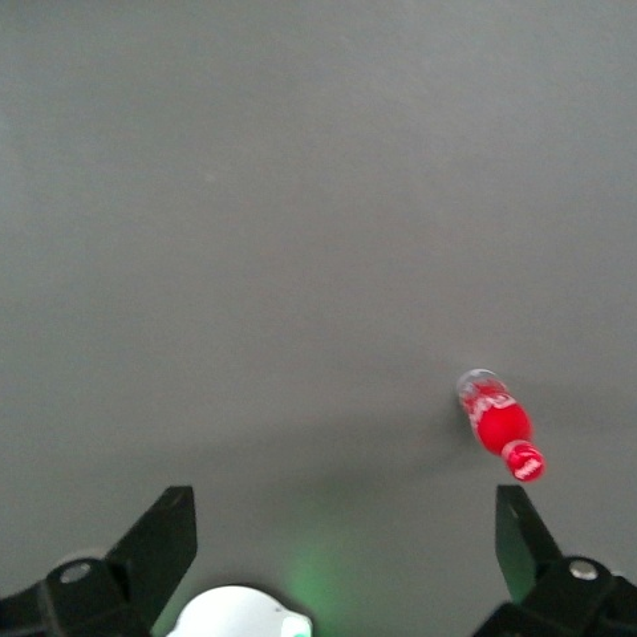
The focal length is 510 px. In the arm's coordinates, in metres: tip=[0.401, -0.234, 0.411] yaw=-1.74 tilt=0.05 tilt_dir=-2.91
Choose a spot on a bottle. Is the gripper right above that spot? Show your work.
Bottle: pixel (500, 421)
Spot straight below the gripper: (357, 300)
Gap right in the picture ≈ 0.129 m
Gap up in the picture ≈ -0.095 m
Picture right, in the arm's axes = (cos(yaw), sin(yaw)) = (cos(-1.74), sin(-1.74)) = (-0.168, -0.986)
Picture up, in the arm's axes = (-sin(yaw), cos(yaw)) = (0.986, -0.168)
Move = gap right × picture right + gap up × picture up = 0.129 × (-0.168, -0.986) + (-0.095) × (0.986, -0.168) = (-0.115, -0.111) m
Target = tip + move = (0.401, -0.234) + (-0.115, -0.111) = (0.286, -0.345) m
Length of the move = √((-0.115)² + (-0.111)²) = 0.160 m
Lined up (within 0.02 m)? 0.160 ≥ 0.02, so no
